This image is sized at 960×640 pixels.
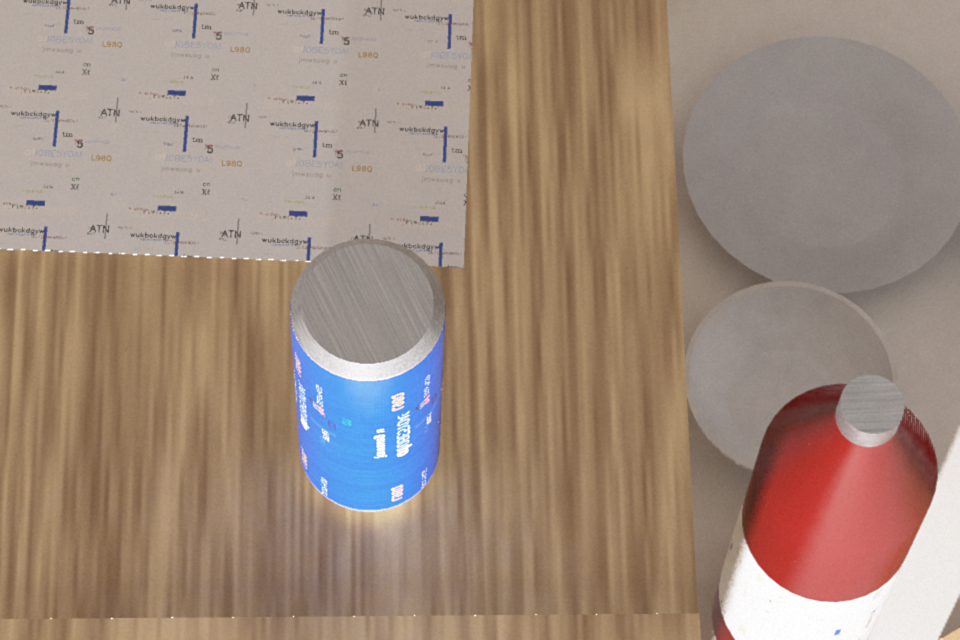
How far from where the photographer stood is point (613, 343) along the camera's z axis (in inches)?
45.54

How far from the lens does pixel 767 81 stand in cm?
179.8

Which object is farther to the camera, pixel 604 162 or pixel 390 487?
pixel 604 162

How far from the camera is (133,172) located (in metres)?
1.181

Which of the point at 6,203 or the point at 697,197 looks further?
the point at 697,197

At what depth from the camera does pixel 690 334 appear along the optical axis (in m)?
1.742

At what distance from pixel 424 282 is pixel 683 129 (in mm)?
800

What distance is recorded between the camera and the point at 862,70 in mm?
1801

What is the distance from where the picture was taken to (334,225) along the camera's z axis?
1.174 meters

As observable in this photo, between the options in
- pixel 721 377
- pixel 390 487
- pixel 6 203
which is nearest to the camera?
pixel 390 487

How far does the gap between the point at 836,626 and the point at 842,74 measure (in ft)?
1.313

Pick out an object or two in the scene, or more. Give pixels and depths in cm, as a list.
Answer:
- bowl (775, 358): 173.2 cm
- bottle (827, 516): 143.1 cm

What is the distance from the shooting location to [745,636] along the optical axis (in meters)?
1.607

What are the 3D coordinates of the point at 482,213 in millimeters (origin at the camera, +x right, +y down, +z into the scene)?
(1, -42, 1178)

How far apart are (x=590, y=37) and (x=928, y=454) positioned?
34.5 cm

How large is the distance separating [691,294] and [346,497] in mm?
670

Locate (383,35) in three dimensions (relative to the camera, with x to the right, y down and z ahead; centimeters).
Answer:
(-3.9, -11.5, 121.0)

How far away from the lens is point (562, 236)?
3.855 feet
